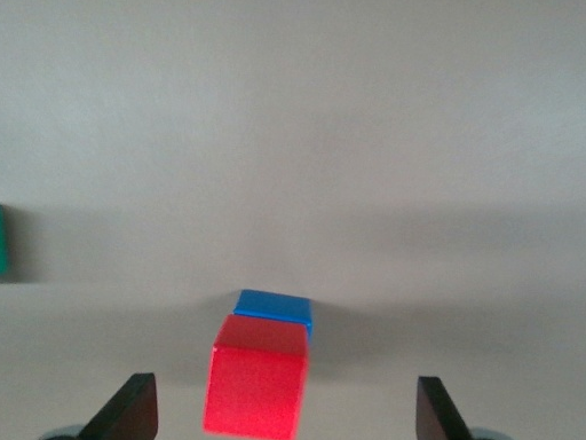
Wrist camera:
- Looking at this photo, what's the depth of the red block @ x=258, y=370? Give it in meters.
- 0.24 meters
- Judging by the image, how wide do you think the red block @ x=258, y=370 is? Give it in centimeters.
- 5 centimeters
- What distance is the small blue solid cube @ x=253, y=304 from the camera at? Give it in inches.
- 12 inches
